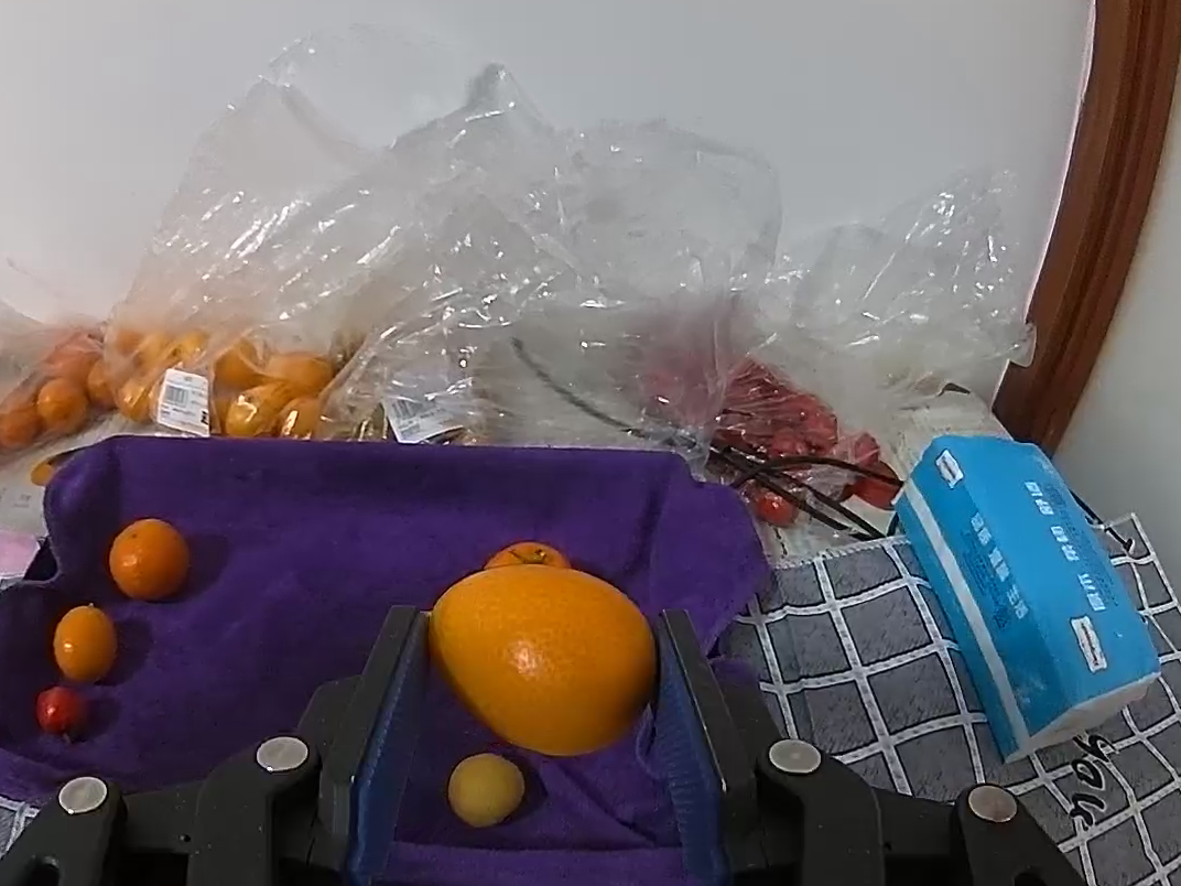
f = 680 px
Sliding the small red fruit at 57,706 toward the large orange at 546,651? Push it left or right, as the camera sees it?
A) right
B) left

A

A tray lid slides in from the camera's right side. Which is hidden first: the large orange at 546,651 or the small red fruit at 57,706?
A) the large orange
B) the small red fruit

A

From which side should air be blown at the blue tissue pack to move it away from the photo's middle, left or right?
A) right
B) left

B

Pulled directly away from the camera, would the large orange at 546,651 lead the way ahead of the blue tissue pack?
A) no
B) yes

A

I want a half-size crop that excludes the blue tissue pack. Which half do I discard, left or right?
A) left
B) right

B

